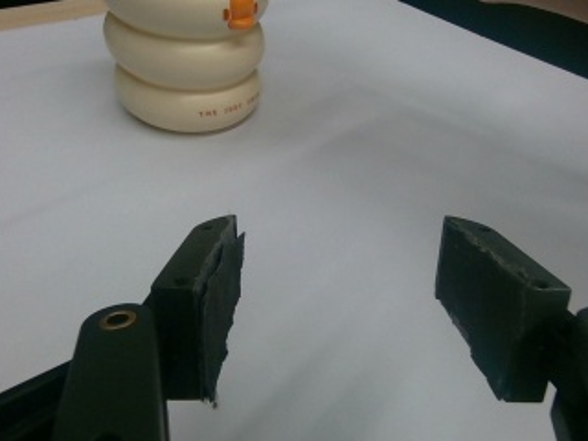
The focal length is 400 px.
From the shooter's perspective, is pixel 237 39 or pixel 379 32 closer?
pixel 237 39

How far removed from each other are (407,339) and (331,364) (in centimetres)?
4.2

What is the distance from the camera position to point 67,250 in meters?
0.20

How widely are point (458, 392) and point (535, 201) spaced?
0.579 feet

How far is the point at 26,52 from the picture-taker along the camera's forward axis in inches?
12.50

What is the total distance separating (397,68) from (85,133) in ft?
0.98

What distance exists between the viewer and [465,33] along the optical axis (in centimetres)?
51.7

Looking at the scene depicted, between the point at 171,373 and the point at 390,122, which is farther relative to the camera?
the point at 390,122

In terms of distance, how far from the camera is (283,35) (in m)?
0.42

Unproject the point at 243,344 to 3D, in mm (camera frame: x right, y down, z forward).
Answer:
(-23, 56, 180)

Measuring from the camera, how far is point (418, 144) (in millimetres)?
314

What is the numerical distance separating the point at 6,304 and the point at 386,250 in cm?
19.0

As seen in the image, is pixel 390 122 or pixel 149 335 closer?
pixel 149 335

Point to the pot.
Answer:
(186, 65)

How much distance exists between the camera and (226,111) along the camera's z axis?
0.860 ft

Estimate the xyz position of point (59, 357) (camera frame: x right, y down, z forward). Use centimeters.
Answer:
(-9.6, 5.6, 16.5)

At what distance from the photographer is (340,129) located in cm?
31.2

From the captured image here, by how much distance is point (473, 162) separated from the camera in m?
0.31
